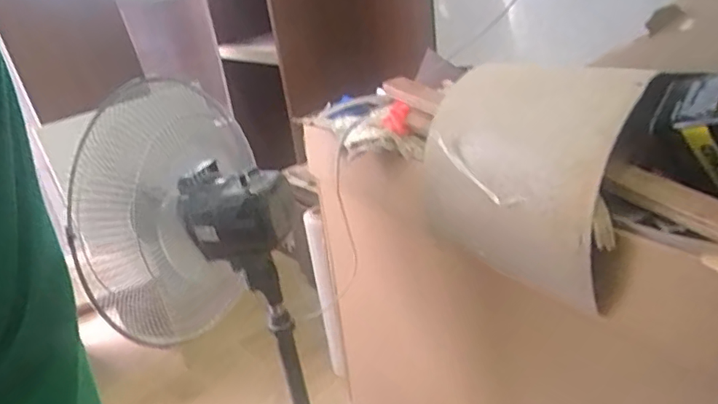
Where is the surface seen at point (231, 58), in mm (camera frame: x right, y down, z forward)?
(-457, -512, 1907)

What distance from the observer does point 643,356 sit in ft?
2.00

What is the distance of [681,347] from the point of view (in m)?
0.55

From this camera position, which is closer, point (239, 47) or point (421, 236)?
point (421, 236)

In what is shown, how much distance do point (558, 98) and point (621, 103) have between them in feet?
0.41

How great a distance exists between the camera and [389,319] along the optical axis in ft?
3.79

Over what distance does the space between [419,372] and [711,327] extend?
0.72 metres

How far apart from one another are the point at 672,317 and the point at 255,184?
0.55 metres

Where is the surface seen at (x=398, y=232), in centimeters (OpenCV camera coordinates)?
(7.1, 5.5, 94.9)

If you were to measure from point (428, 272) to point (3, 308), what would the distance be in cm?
74.1

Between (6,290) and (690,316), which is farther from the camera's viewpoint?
(690,316)

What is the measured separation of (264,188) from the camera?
2.531ft

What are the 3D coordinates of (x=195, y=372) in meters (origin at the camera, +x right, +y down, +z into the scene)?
(-0.508, 0.529, 1.658)

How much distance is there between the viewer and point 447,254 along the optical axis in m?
0.86

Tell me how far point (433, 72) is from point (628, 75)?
1.419ft

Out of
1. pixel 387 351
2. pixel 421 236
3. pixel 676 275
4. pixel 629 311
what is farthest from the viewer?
pixel 387 351

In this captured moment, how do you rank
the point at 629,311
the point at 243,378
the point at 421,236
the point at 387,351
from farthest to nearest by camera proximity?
1. the point at 243,378
2. the point at 387,351
3. the point at 421,236
4. the point at 629,311

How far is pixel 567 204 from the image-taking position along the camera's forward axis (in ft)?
1.96

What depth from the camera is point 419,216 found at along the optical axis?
85.4 cm

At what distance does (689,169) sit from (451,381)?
660 mm

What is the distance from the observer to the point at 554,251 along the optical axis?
2.096 feet

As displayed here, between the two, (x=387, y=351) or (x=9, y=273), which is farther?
(x=387, y=351)

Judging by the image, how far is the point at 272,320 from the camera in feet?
3.12
